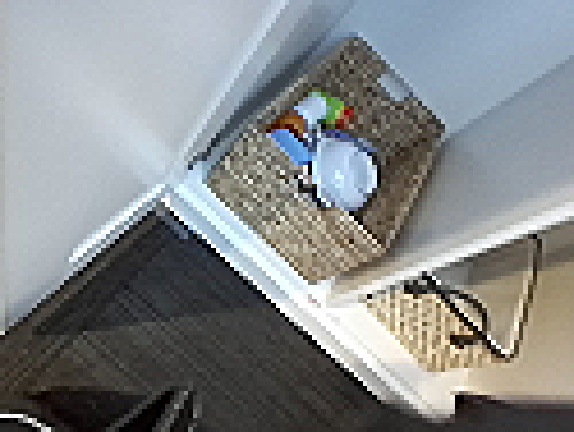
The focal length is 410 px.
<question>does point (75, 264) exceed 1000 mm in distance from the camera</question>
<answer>No</answer>
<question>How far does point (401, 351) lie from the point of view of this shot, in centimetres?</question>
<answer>It's 91.4 cm away.</answer>
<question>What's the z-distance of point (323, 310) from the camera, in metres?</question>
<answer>0.844 m.</answer>
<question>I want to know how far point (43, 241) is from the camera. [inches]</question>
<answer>I'd say 14.9 in.</answer>
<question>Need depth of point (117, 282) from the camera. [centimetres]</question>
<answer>Roughly 71.0 cm.</answer>
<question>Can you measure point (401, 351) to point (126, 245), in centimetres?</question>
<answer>Around 62.2 cm.</answer>
